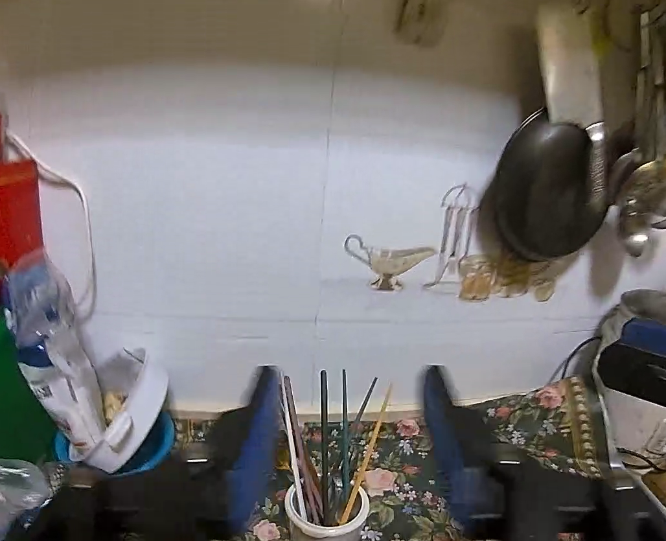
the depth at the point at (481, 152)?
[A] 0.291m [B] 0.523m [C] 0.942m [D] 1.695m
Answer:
[B]
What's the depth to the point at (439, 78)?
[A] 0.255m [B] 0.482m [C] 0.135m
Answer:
[B]
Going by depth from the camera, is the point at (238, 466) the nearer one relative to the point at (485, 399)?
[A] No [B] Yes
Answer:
[B]
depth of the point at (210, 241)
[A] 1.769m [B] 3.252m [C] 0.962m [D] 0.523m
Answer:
[D]
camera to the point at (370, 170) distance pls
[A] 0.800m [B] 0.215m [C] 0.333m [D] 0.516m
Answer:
[D]
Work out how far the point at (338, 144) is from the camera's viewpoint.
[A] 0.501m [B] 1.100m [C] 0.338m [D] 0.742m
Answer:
[A]
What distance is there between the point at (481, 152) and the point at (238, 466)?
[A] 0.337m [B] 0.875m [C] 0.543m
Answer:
[C]
